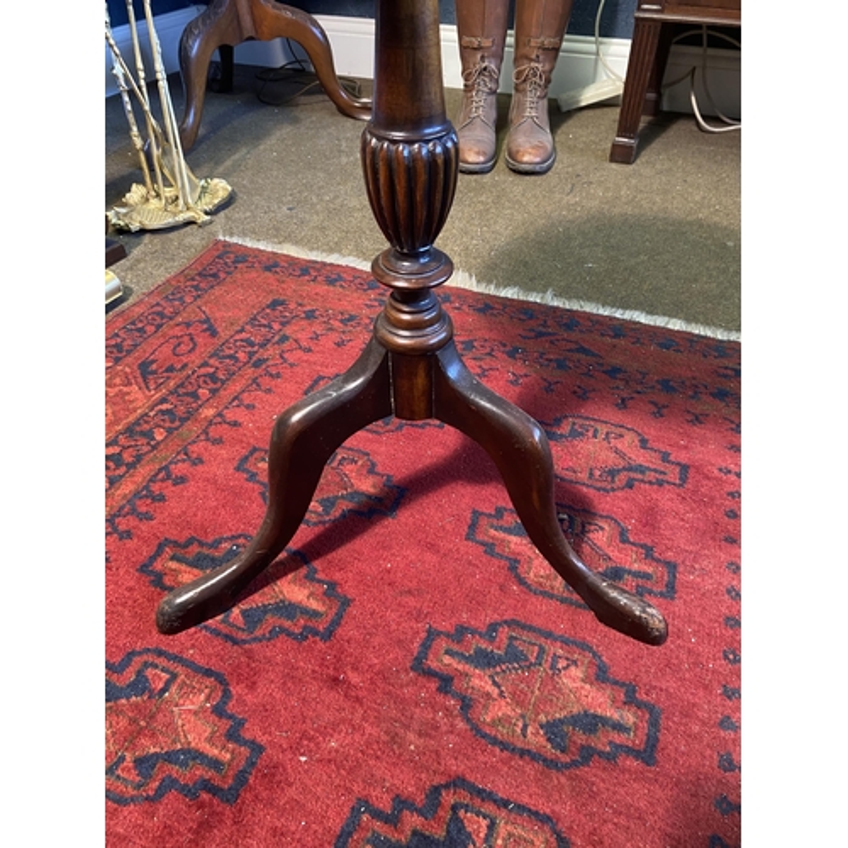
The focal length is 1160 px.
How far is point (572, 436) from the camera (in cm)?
115.1
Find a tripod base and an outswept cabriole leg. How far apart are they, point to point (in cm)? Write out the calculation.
Tripod base: pixel (406, 402), depth ~ 95.6 cm
Outswept cabriole leg: pixel (533, 489), depth ~ 96.6 cm
Gap in the image plane ~ 12.8 cm
Depth gap = 96.6 - 95.6 = 1.0 cm
Distance = sqrt(gap in the image plane**2 + depth gap**2) = sqrt(12.8**2 + 1.0**2) = 12.8 cm
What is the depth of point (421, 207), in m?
0.887
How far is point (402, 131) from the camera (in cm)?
87.2
